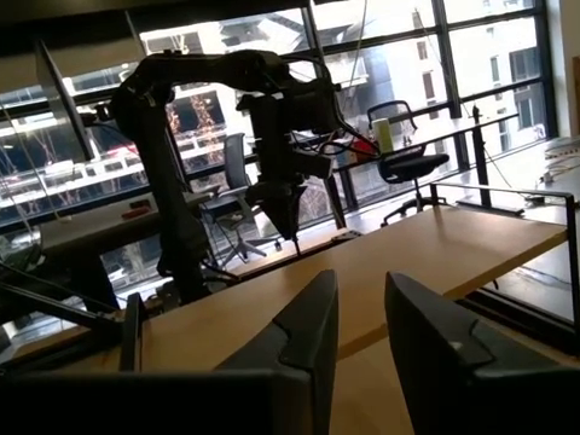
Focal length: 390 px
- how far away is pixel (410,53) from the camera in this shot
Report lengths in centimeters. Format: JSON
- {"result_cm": 422.3}
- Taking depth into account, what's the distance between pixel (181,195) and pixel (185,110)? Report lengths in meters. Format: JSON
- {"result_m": 3.194}
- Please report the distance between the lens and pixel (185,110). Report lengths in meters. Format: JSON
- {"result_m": 3.687}
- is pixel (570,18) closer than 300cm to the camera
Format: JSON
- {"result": false}
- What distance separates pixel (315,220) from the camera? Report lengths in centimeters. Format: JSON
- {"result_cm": 401.0}
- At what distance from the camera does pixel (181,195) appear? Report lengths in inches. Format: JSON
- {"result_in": 28.6}
